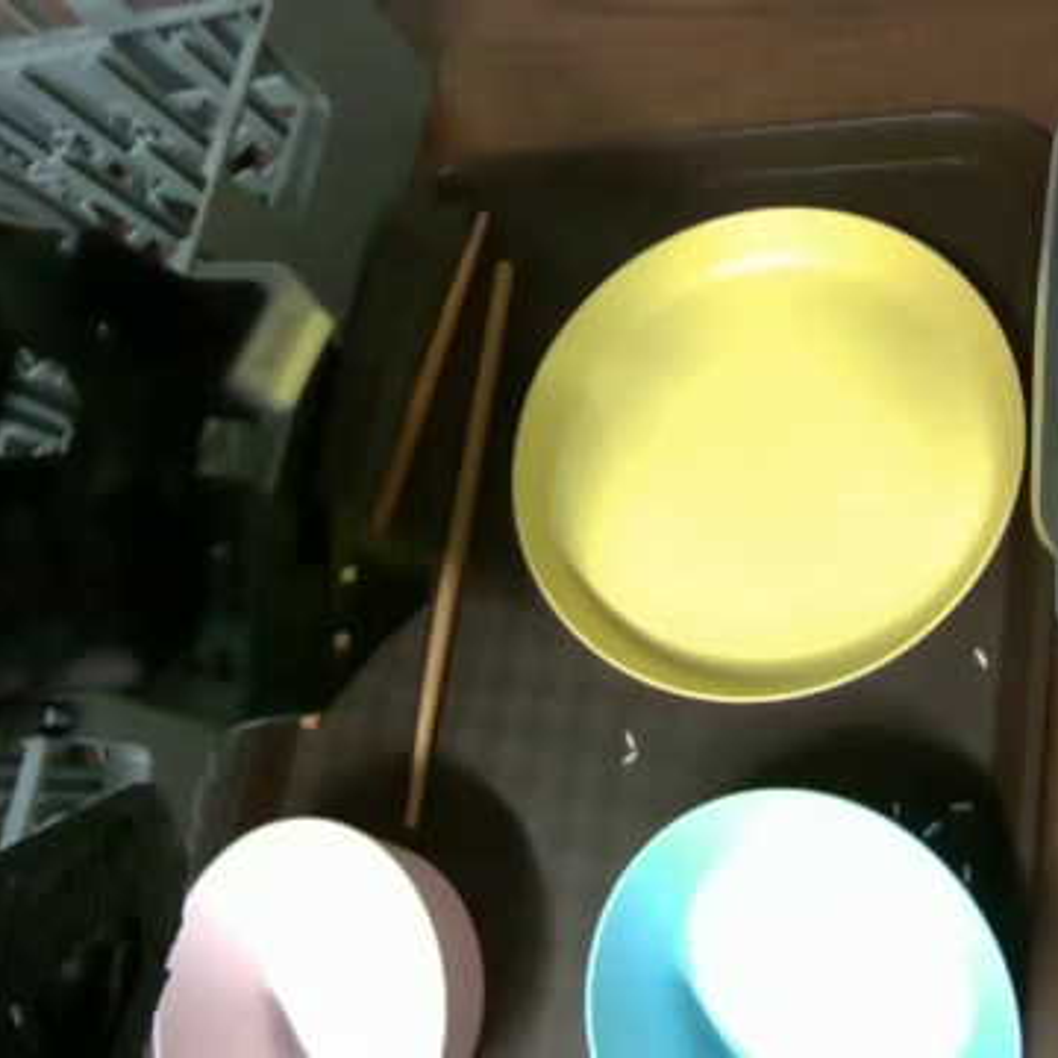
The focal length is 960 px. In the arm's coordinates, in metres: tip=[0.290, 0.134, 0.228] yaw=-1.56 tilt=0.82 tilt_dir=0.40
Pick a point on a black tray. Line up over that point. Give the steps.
Black tray: pixel (915, 739)
Where the gripper would land: (911, 851)
Error right in the picture ≈ 0.000 m
Error up in the picture ≈ 0.035 m
Picture right, in the arm's axes = (cos(yaw), sin(yaw)) = (cos(-1.56), sin(-1.56)) = (0.011, -1.000)
Picture up, in the arm's axes = (-sin(yaw), cos(yaw)) = (1.000, 0.011)
Move = error right × picture right + error up × picture up = 0.000 × (0.011, -1.000) + 0.035 × (1.000, 0.011) = (0.035, 0.000) m
Goal = tip + move = (0.290, 0.134) + (0.035, 0.000) = (0.325, 0.134) m
Length of the move = √(0.035² + 0.000²) = 0.035 m
Lined up before moving (within 0.02 m)? 0.035 ≥ 0.02, so no
